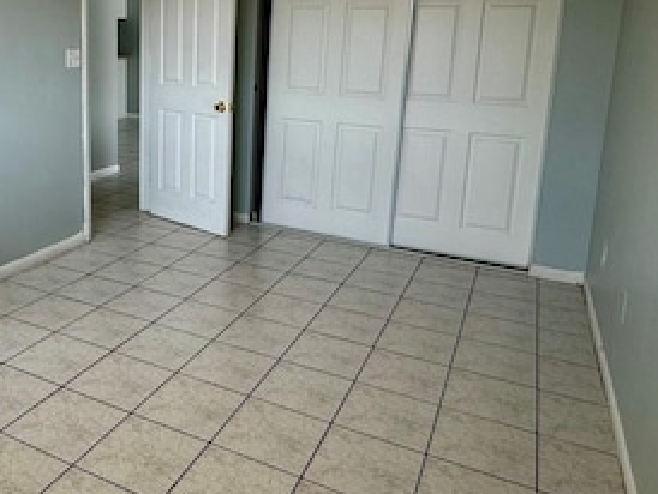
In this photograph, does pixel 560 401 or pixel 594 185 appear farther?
pixel 594 185

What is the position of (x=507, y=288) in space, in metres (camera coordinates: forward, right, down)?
(3.70, 0.93, 0.19)

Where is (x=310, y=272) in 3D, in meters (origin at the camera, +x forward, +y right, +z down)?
(3.62, -0.16, 0.13)

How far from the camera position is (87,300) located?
2894mm

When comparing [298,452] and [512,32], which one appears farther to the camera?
[512,32]

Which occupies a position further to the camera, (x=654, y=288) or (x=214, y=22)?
(x=214, y=22)

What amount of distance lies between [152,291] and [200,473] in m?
1.39

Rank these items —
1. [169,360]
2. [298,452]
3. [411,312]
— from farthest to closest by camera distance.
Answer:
[411,312]
[169,360]
[298,452]

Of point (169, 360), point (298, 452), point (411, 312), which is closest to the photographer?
point (298, 452)

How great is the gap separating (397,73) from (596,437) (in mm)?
2251

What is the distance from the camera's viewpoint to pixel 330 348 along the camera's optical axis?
2781 mm

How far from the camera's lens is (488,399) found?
258cm

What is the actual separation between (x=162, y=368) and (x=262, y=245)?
1.65 meters

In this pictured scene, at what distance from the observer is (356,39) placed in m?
3.79

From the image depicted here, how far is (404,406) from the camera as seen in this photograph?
96.5 inches

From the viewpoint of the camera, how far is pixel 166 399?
2.23 m

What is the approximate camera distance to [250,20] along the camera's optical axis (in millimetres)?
3892

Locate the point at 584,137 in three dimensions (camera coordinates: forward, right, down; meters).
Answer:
(3.63, 1.36, -0.66)

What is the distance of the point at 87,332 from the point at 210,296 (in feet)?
2.37

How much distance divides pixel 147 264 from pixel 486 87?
2.33 meters

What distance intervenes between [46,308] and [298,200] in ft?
6.63

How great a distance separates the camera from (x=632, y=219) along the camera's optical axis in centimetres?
256

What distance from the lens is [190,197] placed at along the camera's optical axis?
13.4ft
